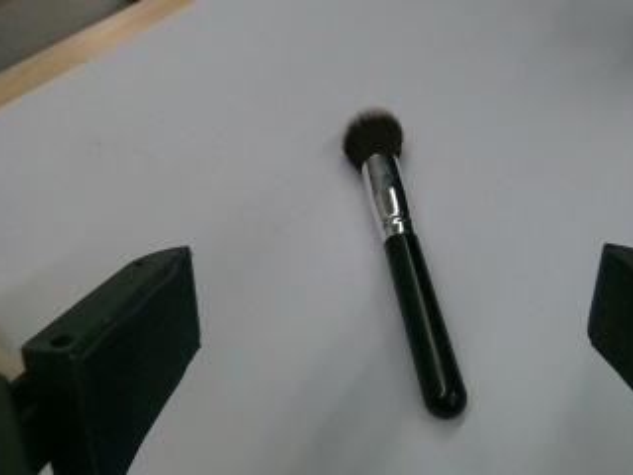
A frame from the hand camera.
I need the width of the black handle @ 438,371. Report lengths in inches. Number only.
0.6
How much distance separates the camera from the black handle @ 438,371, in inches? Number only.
6.4
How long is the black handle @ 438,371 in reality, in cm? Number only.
7.9
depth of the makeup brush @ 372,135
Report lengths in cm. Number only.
23.2
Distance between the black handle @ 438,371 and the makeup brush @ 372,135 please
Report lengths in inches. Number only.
5.0
